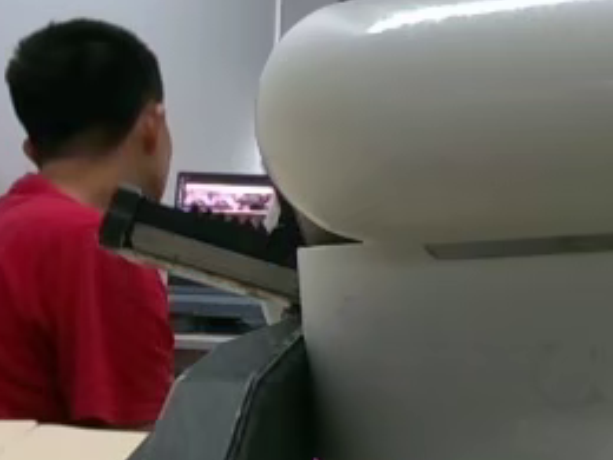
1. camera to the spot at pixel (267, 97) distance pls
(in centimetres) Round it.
8 centimetres
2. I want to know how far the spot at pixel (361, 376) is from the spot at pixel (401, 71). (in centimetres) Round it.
3 centimetres
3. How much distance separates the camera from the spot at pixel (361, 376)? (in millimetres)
88 millimetres
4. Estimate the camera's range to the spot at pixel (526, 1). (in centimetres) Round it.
8 centimetres
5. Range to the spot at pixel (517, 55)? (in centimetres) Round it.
7 centimetres
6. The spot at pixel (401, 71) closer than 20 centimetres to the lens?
Yes
